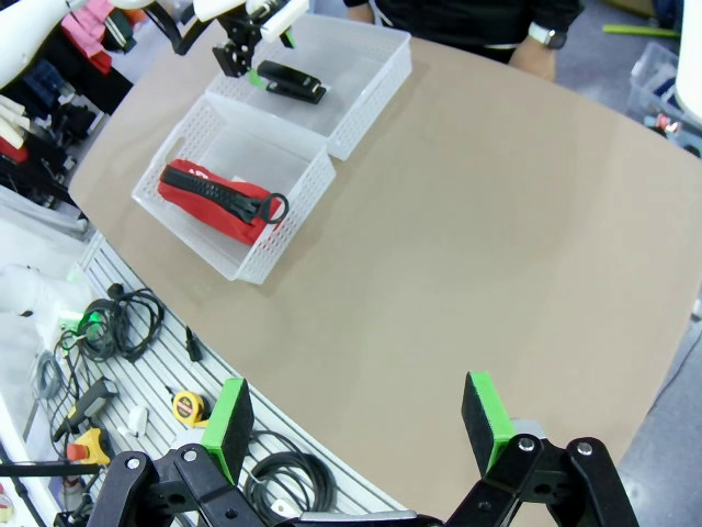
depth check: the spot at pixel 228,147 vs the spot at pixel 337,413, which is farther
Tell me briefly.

The spot at pixel 228,147, by depth.

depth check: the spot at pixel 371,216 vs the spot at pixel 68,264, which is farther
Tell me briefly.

The spot at pixel 68,264, by depth.

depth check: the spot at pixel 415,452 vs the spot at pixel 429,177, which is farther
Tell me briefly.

The spot at pixel 429,177, by depth.

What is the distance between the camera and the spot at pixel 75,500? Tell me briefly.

About 69.2 centimetres from the camera.

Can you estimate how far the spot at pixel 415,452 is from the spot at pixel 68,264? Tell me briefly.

The distance is about 203.3 centimetres.

